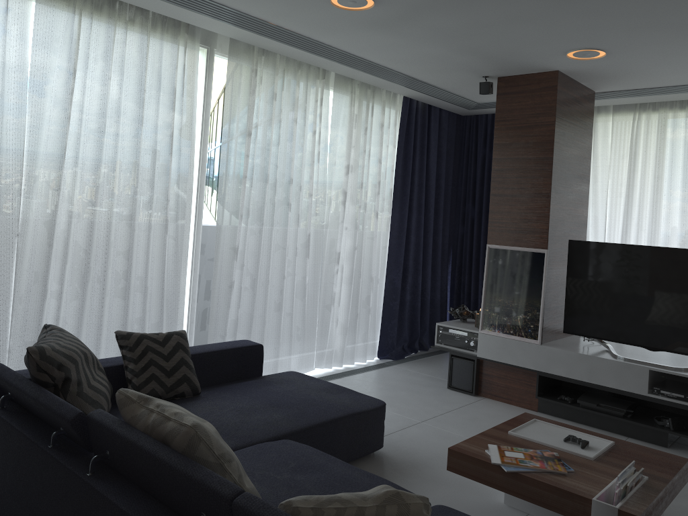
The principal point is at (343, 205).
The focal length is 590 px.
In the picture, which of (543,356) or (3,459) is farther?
(543,356)

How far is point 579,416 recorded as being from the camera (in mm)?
4194

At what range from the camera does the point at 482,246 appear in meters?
6.30

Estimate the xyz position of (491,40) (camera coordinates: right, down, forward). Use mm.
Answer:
(957, -1067, 3851)

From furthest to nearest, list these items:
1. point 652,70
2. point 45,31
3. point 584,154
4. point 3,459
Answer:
point 584,154 → point 652,70 → point 45,31 → point 3,459

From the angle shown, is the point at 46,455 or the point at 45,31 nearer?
the point at 46,455

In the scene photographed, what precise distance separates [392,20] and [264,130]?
1.41 metres

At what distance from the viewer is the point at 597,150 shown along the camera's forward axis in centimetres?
570

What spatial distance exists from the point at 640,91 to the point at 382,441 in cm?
352

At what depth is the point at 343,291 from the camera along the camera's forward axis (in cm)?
530

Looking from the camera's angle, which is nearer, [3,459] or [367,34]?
[3,459]

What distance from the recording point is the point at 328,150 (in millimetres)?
5373

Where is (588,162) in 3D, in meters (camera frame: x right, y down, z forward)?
(2.06, -0.36, 4.99)

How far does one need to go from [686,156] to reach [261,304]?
384 cm

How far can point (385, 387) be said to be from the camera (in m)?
4.78

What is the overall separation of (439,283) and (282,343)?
7.14 feet

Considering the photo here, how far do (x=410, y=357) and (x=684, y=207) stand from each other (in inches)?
111

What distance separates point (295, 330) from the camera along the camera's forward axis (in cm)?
488

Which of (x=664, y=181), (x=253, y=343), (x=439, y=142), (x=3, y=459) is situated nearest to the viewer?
(x=3, y=459)

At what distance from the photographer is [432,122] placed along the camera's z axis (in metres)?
6.14

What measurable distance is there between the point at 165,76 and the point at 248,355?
1.91 meters

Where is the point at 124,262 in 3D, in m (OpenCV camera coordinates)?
(-1.39, 0.36, 3.75)

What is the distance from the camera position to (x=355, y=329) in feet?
17.7
